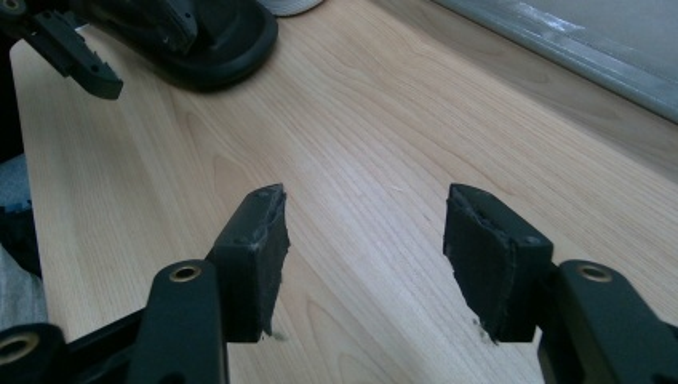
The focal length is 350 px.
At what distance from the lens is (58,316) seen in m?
0.196

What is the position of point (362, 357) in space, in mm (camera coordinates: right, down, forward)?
(11, 78, 163)

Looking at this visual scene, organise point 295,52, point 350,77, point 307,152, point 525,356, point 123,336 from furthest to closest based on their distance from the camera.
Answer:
point 295,52 → point 350,77 → point 307,152 → point 525,356 → point 123,336

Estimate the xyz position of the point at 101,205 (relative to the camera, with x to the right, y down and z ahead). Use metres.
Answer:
(-0.162, 0.010, 0.237)

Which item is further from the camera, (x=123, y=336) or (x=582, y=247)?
(x=582, y=247)

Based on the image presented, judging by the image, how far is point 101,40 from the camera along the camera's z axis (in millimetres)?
362

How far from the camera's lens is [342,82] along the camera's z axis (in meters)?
0.273

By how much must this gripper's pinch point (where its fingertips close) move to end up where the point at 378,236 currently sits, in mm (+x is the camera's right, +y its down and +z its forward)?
(14, 19, 84)

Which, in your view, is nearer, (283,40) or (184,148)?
(184,148)

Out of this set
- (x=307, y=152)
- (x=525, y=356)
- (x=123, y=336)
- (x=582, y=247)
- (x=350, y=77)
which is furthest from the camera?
(x=350, y=77)

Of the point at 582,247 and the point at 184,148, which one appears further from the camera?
the point at 184,148

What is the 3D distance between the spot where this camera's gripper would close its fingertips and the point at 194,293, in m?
0.062

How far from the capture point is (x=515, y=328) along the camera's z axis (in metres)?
0.076

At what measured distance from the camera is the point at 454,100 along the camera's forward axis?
9.73 inches

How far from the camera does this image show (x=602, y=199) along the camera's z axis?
191 millimetres

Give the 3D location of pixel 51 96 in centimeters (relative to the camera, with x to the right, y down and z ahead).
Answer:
(-26.3, -8.7, 31.7)

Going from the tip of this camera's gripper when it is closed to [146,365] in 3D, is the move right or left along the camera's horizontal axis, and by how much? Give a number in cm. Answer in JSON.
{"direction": "left", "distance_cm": 3.6}

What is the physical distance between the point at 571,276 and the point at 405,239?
128mm

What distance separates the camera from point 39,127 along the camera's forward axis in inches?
11.62

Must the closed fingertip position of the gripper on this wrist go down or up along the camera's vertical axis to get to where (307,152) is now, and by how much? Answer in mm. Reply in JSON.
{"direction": "up", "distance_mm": 33}

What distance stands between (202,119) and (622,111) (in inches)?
11.57

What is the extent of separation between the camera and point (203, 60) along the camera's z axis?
0.285m

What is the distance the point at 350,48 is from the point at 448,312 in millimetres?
225

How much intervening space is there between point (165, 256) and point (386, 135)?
0.160 meters

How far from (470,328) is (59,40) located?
0.766 feet

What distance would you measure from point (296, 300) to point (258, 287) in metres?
0.117

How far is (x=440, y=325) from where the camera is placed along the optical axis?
6.55 inches
